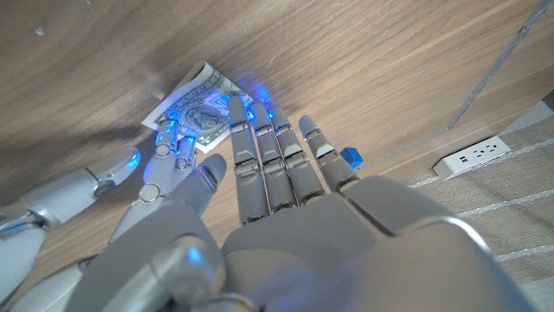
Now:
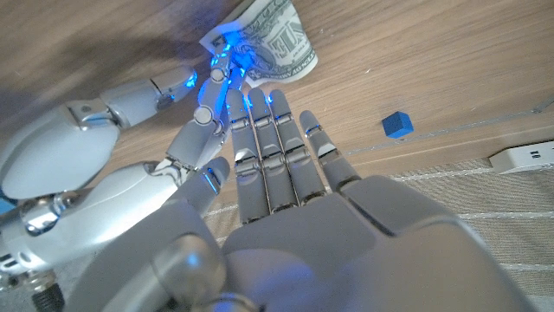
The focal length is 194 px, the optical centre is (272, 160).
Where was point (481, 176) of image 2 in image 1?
[432, 185]
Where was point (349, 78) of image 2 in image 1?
[296, 130]
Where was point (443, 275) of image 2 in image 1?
on the gripper
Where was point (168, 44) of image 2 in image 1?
[117, 131]
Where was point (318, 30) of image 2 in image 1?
[260, 99]
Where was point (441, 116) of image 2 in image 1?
[383, 144]
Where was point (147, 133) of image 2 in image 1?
[101, 215]
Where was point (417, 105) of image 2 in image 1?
[360, 139]
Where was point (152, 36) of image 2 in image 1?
[100, 127]
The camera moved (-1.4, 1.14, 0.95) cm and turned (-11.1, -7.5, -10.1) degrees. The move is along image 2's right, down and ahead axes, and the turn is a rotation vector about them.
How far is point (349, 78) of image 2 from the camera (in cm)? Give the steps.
Match in image 1: (296, 130)
Lens distortion: small, but non-square pixels can throw off triangulation
Depth by eye ≈ 20.4 cm
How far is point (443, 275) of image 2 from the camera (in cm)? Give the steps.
Match in image 1: it moves with the camera, so can't triangulate
Depth by eye ≈ 4.4 cm
